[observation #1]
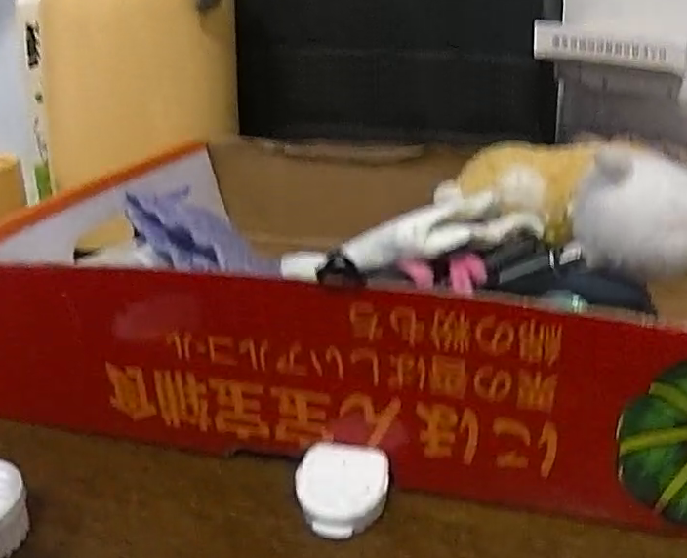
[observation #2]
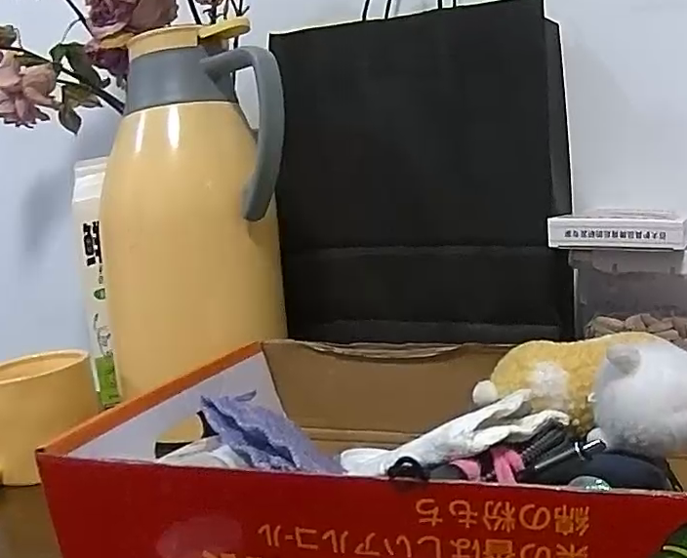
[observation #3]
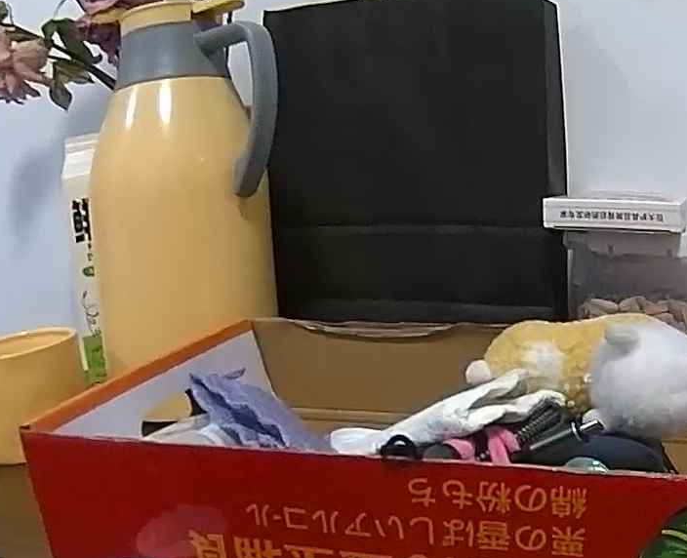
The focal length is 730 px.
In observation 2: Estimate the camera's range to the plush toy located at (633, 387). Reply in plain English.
Estimated at 27.7 cm.
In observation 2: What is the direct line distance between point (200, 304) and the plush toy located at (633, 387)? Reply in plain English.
roughly 32.5 cm
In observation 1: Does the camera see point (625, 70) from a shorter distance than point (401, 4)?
Yes.
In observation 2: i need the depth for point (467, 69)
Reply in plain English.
56.4 cm from the camera.
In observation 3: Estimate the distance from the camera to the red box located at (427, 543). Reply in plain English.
I'd say 23.4 cm.
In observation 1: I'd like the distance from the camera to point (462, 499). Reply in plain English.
It's about 21.8 cm away.
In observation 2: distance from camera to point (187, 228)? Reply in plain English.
It's about 51.0 cm away.
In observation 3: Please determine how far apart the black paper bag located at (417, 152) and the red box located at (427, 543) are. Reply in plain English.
40.3 cm
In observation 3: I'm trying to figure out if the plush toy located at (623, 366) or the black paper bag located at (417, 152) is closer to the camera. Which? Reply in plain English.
The plush toy is nearer the lens.
